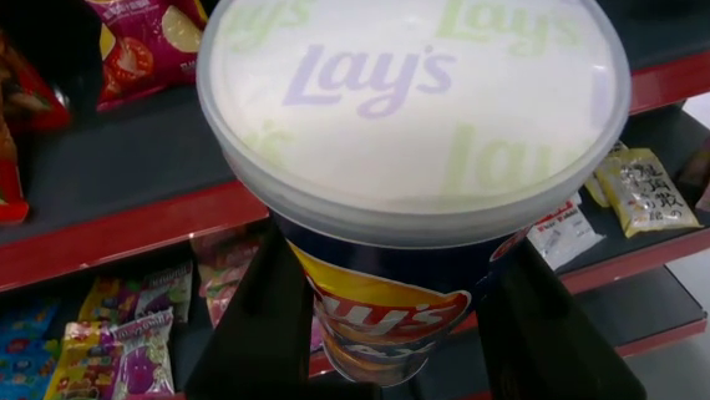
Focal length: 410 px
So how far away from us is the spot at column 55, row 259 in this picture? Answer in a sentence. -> In camera coordinates, the spot at column 55, row 259 has a depth of 35.7 centimetres.
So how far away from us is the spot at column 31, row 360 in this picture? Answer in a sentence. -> In camera coordinates, the spot at column 31, row 360 has a depth of 75.5 centimetres.
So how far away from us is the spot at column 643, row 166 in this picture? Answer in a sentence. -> In camera coordinates, the spot at column 643, row 166 has a depth of 79.7 centimetres.
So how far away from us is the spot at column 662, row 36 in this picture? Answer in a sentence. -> In camera coordinates, the spot at column 662, row 36 has a depth of 39.2 centimetres.
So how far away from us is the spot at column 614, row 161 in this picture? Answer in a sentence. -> In camera coordinates, the spot at column 614, row 161 has a depth of 80.8 centimetres.
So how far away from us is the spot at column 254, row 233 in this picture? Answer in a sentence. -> In camera coordinates, the spot at column 254, row 233 has a depth of 81.7 centimetres.
